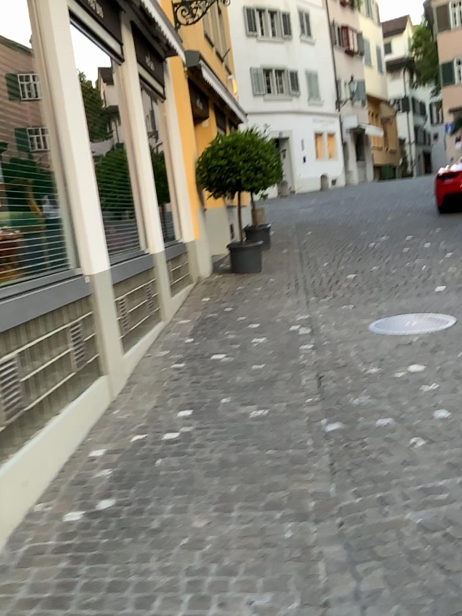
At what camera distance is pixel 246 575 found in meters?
2.82

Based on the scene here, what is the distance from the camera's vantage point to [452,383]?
4.83 metres

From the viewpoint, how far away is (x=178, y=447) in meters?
4.27

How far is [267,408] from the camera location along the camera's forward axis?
15.8 feet

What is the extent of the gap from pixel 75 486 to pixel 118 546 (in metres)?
0.80

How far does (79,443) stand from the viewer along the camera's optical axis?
14.8 ft

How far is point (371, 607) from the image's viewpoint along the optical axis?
8.32 feet

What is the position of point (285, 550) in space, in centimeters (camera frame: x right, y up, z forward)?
(22, -96, 299)

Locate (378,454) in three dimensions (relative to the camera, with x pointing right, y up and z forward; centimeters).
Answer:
(75, -75, 388)

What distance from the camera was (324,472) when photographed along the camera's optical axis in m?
3.74

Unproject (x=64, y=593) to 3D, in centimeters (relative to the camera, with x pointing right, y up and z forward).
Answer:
(-61, -105, 274)

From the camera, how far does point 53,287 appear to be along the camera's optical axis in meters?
4.49

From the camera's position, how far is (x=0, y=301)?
3714 millimetres
